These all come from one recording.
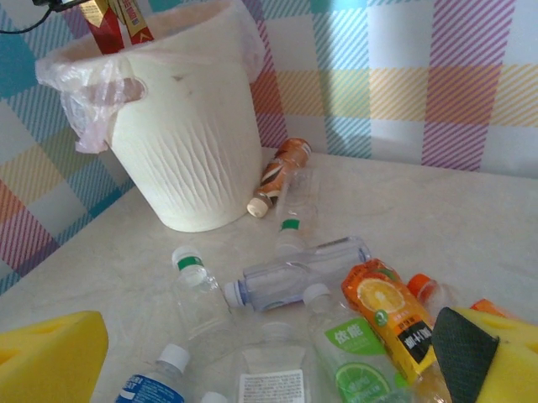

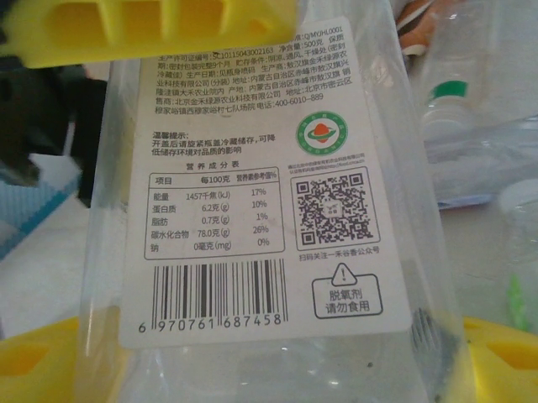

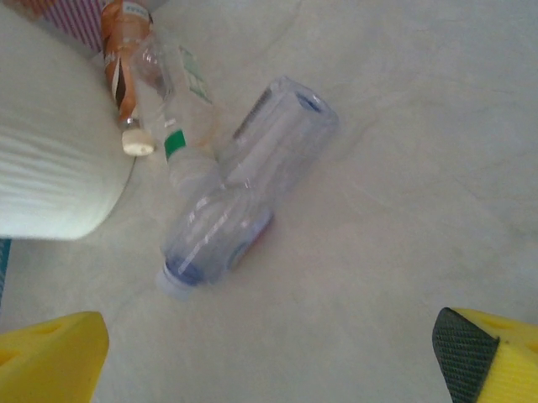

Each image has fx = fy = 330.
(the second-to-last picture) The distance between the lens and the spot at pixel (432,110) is 28 centimetres.
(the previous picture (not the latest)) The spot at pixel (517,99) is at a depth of 31 centimetres.
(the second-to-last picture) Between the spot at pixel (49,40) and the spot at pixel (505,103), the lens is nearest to the spot at pixel (49,40).
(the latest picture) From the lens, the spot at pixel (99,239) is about 39 centimetres away.
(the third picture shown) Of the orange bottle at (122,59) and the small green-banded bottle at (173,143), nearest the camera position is the small green-banded bottle.
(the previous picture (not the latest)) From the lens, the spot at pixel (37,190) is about 54 centimetres away.
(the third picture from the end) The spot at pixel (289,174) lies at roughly 55 centimetres from the camera.
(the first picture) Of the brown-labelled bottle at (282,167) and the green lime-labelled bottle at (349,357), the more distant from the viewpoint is the brown-labelled bottle.
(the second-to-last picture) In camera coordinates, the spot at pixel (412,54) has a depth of 37 centimetres.
